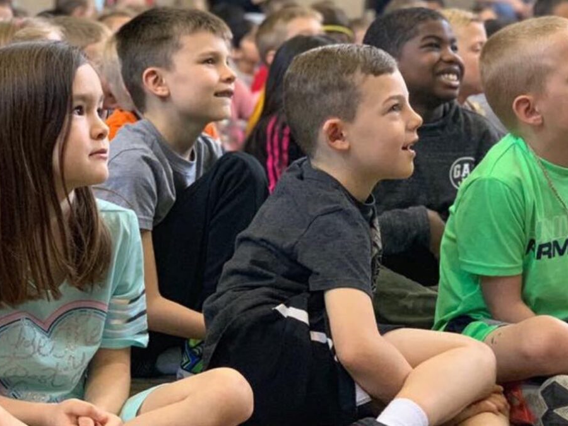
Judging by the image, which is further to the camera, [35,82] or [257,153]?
[257,153]

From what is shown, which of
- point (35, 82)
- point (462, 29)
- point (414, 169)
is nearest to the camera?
point (35, 82)

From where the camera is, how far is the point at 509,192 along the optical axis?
431 centimetres

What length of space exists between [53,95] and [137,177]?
0.93 metres

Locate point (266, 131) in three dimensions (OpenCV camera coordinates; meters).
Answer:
(-0.05, -0.22, 5.80)

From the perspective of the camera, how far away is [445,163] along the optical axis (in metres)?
5.25

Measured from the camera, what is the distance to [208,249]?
4.58 meters

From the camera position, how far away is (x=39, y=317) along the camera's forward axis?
3597 millimetres

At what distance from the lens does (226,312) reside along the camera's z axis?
152 inches

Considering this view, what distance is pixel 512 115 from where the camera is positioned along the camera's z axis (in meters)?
4.64

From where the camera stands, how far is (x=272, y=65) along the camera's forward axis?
6197 mm

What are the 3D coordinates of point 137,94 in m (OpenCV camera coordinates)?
(-0.34, -0.27, 5.00)

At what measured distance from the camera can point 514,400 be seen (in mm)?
4130

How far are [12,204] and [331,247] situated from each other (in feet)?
1.86

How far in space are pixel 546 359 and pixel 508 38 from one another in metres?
0.93

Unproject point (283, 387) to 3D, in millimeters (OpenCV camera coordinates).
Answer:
(-2, 306, 3835)

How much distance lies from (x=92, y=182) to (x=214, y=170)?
3.02 ft

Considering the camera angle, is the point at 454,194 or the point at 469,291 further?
the point at 454,194

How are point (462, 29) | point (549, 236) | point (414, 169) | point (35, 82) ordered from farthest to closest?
point (462, 29)
point (414, 169)
point (549, 236)
point (35, 82)

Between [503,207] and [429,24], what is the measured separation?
129cm

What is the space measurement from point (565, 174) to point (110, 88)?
145cm

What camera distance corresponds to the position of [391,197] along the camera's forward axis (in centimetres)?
517

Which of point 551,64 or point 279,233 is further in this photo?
point 551,64
